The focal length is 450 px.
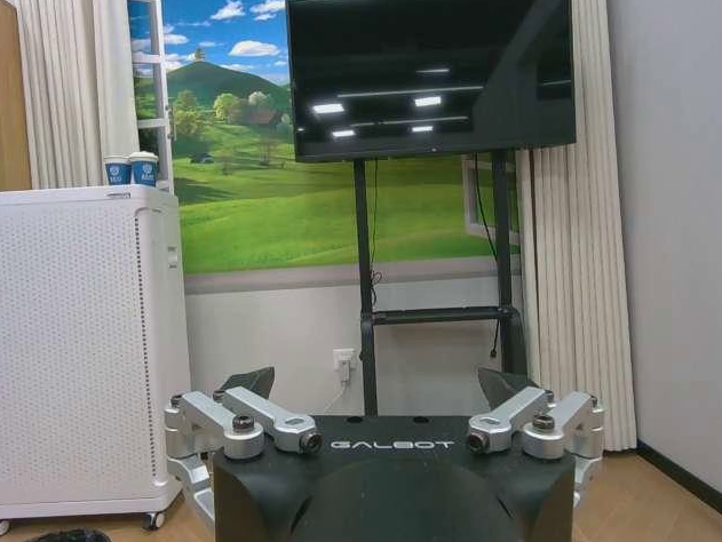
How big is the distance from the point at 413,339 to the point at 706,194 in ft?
3.442

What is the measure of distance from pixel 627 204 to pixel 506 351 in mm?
692

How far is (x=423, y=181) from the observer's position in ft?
5.799

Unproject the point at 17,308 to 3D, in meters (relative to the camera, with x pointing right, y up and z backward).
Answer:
(-1.024, -0.111, -1.312)

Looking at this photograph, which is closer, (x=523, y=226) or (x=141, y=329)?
(x=141, y=329)

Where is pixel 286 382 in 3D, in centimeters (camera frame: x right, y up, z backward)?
(-30.0, -45.0, -179.5)

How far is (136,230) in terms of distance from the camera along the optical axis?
1310 mm

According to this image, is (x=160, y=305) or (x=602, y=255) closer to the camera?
(x=160, y=305)

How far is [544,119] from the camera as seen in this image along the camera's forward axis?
1507 millimetres

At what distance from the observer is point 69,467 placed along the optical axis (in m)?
1.335

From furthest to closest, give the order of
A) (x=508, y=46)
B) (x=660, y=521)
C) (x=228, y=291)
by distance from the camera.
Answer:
(x=228, y=291) → (x=508, y=46) → (x=660, y=521)

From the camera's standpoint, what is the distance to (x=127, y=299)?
131.1 centimetres

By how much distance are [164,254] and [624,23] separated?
5.791 ft

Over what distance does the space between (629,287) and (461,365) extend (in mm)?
681

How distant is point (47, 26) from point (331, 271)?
137.2 cm

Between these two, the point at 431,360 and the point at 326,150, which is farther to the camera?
the point at 431,360

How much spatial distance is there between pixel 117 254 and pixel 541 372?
4.844 ft

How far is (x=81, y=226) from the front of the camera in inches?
51.30

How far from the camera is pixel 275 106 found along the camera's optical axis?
175.9 centimetres

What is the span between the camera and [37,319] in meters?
1.313

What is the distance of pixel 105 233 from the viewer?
1.304 meters

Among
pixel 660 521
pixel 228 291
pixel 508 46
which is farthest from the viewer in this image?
pixel 228 291

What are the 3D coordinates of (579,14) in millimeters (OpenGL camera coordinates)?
(788, 927, -1622)
